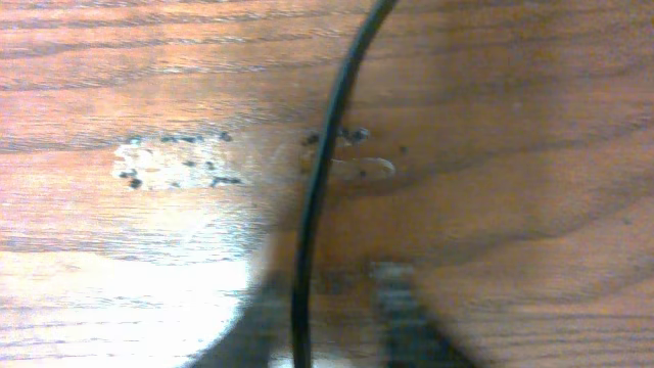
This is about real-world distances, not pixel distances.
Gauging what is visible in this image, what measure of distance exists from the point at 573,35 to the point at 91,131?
0.471 feet

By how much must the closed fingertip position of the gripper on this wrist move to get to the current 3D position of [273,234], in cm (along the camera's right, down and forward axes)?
(-1.5, -1.9, 0.4)

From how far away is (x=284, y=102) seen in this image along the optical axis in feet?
0.317

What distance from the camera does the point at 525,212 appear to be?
0.318 ft

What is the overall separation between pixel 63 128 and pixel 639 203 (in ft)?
0.563

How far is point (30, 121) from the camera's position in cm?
9.9

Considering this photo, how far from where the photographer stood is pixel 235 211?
3.89 inches

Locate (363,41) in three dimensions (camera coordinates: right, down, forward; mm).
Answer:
(11, -41, 95)

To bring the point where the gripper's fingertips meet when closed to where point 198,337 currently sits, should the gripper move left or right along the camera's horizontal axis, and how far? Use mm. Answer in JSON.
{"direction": "left", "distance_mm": 38}

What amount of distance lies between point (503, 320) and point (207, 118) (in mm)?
107

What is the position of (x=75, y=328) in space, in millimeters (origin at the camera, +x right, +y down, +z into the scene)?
(-77, 45, 101)

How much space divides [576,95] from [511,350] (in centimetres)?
7.8

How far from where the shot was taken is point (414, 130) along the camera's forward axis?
3.79 inches

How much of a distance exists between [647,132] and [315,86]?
0.097 metres

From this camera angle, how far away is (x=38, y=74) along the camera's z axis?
0.098m

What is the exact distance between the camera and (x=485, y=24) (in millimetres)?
94

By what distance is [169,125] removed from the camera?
98 millimetres

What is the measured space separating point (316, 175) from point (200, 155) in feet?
0.114

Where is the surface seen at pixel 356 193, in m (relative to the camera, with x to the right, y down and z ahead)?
(0.009, 0.003, 0.097)

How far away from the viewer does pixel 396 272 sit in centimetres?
9.8

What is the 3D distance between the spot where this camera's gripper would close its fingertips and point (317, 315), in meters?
0.007
